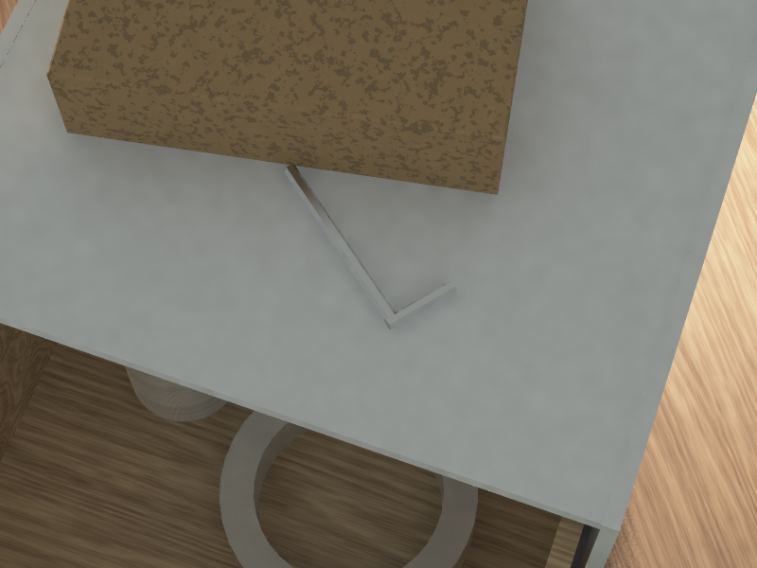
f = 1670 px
For this image, is the camera closer to point (x=20, y=335) or not, when compared with point (x=643, y=491)?
Options: No | Yes
Yes

Find the distance between point (x=191, y=518) and the camera.
Options: 65.4 inches | 42.1 inches | 27.1 inches | 101.7 inches
27.1 inches

Point (x=75, y=428) is less than 60 inches from camera, true?
Options: No | Yes
Yes

What is the Euclidean distance between point (x=185, y=42) and point (x=675, y=120)?
Options: 3.6 inches | 6.9 inches
6.9 inches

Estimate the camera's range to point (x=185, y=42).
Options: 39.8 inches | 71.8 inches | 22.0 inches | 129.6 inches
22.0 inches

In the actual world, point (x=643, y=491) is how far from point (x=191, y=518)?
Options: 31.6 inches | 15.1 inches | 10.4 inches | 21.8 inches
21.8 inches

Less than 50 inches from the camera: is that where point (x=14, y=192) is?
Options: No | Yes
Yes

